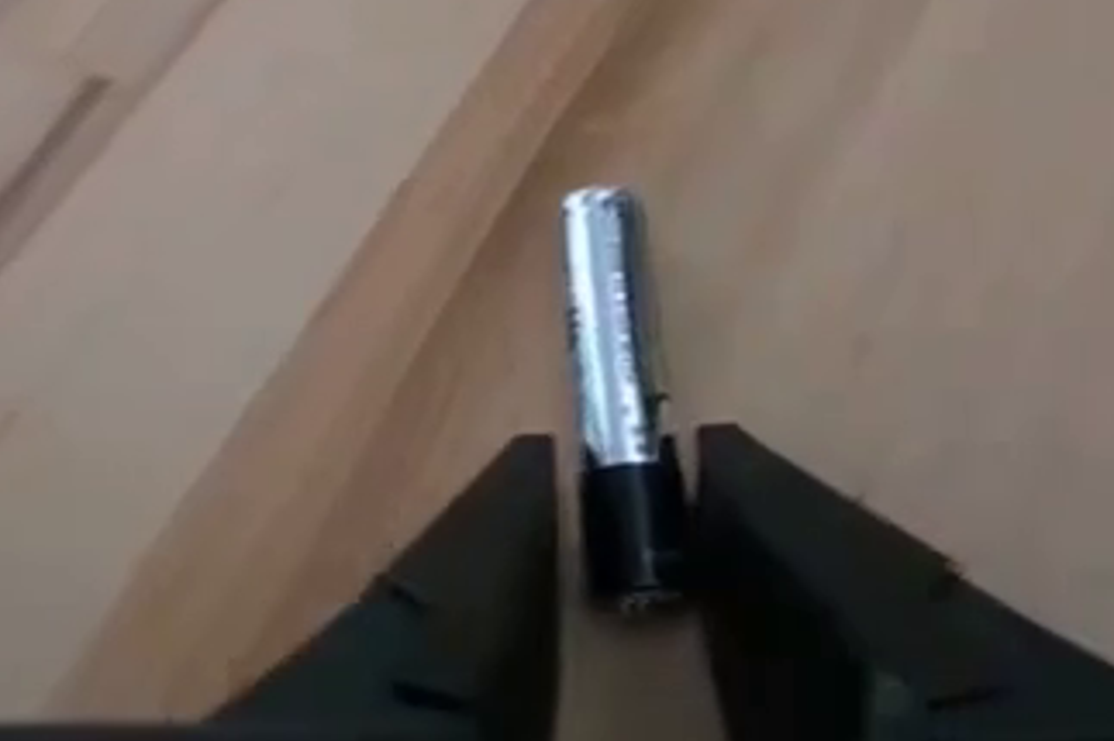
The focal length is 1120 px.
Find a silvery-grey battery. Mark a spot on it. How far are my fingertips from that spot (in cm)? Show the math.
Where the fingertips would meet: at (614, 491), depth: about 11.0 cm
Silvery-grey battery: at (629, 460), depth: about 11.1 cm
Ahead = object depth - fingertip depth = 11.1 - 11.0 = 0.1 cm
Right of the fingertips: about 0.2 cm
Down from the fingertips: about -0.3 cm
Distance = sqrt(ahead^2 + right^2 + down^2) = sqrt(0.1^2 + 0.2^2 + (-0.3)^2) = 0.4 cm
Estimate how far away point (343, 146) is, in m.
0.14
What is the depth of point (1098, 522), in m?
0.10
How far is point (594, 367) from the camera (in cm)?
11.7
